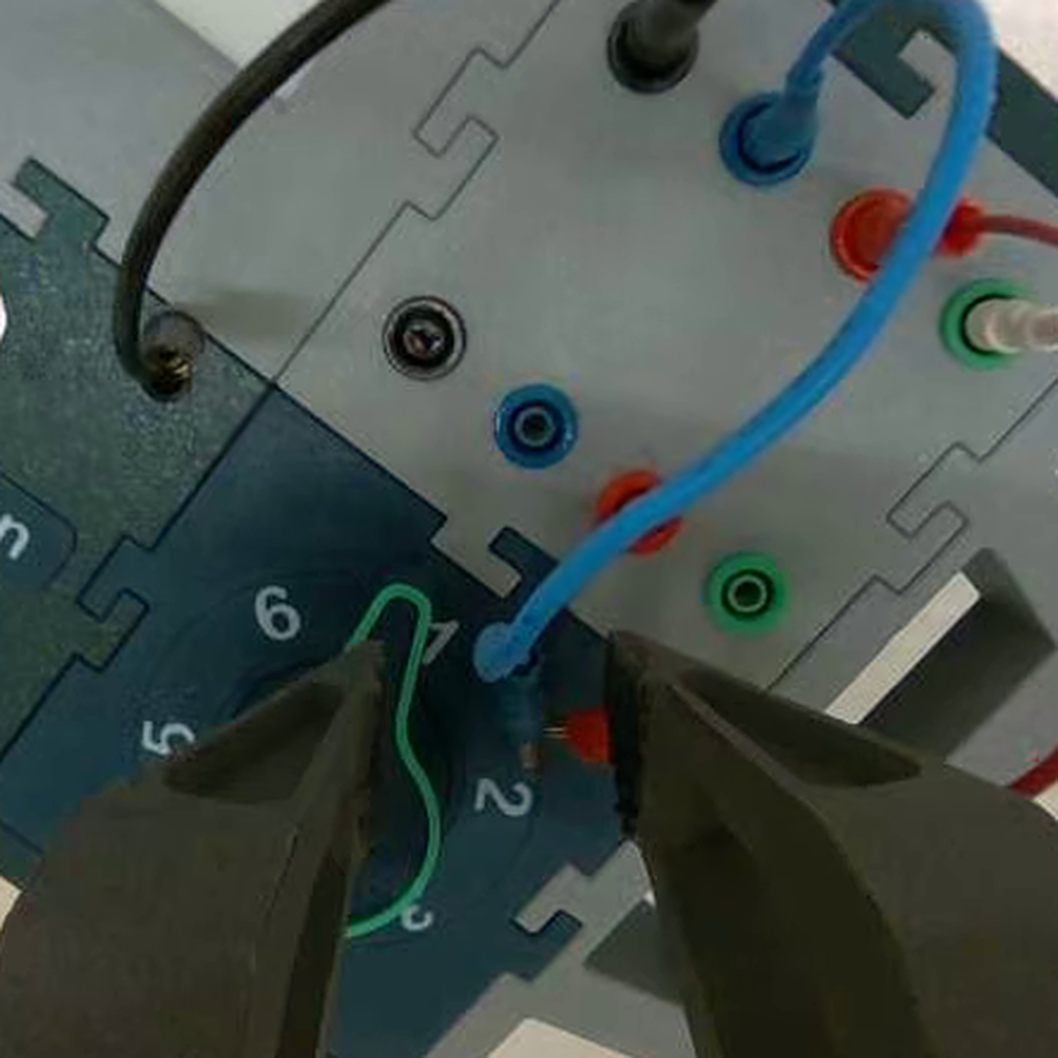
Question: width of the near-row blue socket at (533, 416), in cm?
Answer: 1.3 centimetres.

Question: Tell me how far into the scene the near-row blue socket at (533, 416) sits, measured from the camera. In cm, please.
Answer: 16.8 centimetres.

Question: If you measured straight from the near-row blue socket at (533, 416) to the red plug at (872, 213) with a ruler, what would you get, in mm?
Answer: 61 millimetres.

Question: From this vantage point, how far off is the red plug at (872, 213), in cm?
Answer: 15.5 centimetres.

